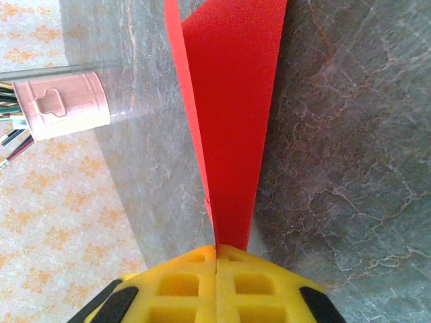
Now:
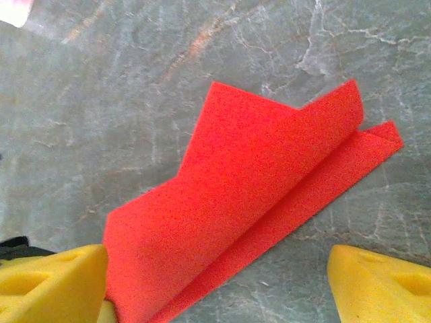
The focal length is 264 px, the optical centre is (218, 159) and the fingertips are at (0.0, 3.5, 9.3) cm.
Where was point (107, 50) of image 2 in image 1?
[152, 92]
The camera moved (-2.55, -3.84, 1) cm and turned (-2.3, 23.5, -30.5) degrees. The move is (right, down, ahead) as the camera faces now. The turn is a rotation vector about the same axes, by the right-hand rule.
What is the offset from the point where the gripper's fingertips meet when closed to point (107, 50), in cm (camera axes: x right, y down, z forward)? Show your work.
Same point in image 1: (152, 92)
Lens distortion: small
Without the rotation = (152, 92) rotated by (2.3, -23.5, 30.5) degrees = (80, 7)
Shift in y = 7 − 50 = -43 px
Pixels from centre = 7 − 159 = -152 px
Depth = (focal length × move down − pixels from centre × move ahead) / shift = (264 × (-3.84) − (-152) × 1) / (-43) = (-1013.76 − (-152)) / (-43) = -861.76 / (-43) = 20.0 cm
Right of the camera = (x − centre x) × depth / focal length = (107 − 218) × 20.0 / 264 = -8.4 cm
Down from the camera = (y − centre y) × depth / focal length = (50 − 159) × 20.0 / 264 = -8.3 cm
Offset = (right, down, depth) − fingertips = (-8.4, -8.3, 20.0) − (0.0, 3.5, 9.3) = (-8.4, -11.8, 10.7) cm
Would closing now pinch that exact spot? no
